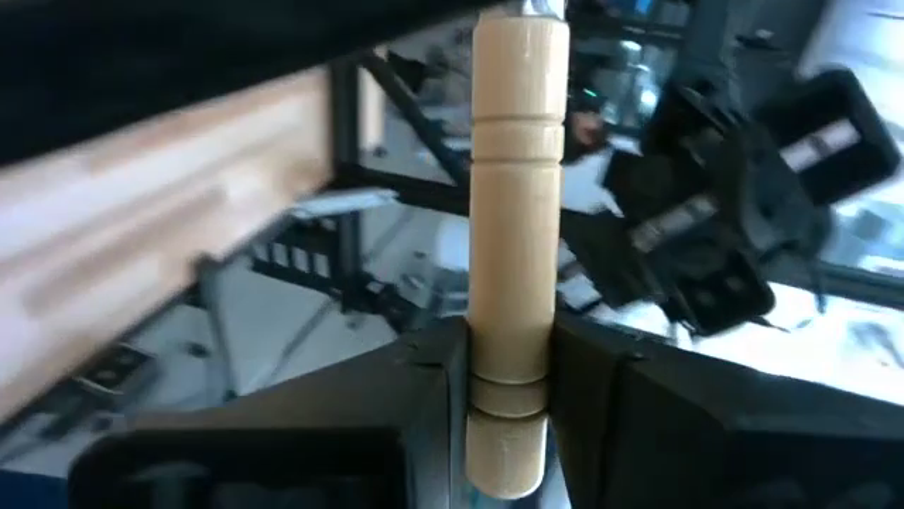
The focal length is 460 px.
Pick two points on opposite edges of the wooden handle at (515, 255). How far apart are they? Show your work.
Physical size ≈ 1.7 cm
Edges: (470, 254), (555, 256)
Apparent size = √((555 − 470)² + (256 − 254)²) = 85 px
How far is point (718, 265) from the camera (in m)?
0.254
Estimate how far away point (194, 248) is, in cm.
47.5
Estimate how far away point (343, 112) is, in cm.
67.8
